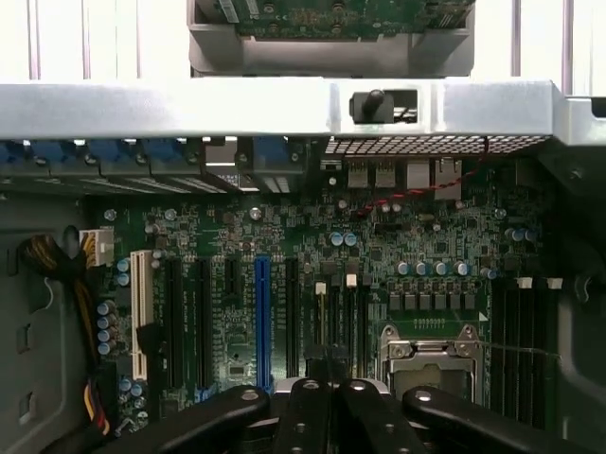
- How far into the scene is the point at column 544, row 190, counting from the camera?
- about 26.0 centimeters
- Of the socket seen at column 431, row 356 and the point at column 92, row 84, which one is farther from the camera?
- the socket seen at column 431, row 356
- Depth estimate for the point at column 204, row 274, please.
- about 25.0 centimeters
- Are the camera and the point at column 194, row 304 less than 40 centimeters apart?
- yes
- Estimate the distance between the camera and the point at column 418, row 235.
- about 25.9 centimeters
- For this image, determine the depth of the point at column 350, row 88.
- about 10.8 centimeters
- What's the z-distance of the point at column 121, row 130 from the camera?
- about 10.7 centimeters
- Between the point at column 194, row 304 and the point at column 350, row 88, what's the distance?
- about 19.8 centimeters
